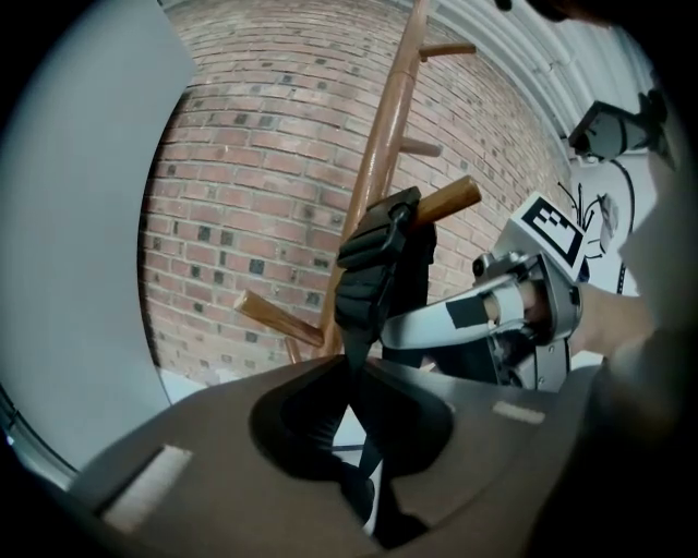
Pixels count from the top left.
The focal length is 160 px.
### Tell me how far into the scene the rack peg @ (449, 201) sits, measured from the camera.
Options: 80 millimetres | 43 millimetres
80 millimetres

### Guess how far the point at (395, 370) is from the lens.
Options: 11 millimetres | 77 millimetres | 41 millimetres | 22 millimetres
77 millimetres

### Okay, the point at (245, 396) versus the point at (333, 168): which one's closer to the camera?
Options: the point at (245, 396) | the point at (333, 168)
the point at (245, 396)

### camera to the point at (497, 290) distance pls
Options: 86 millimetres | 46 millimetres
86 millimetres

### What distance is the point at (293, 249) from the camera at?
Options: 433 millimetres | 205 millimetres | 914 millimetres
433 millimetres

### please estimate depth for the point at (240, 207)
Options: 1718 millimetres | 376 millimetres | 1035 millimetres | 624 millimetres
376 millimetres

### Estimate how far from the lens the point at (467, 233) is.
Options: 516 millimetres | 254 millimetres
516 millimetres

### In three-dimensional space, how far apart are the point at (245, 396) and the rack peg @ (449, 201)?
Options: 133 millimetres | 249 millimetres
133 millimetres

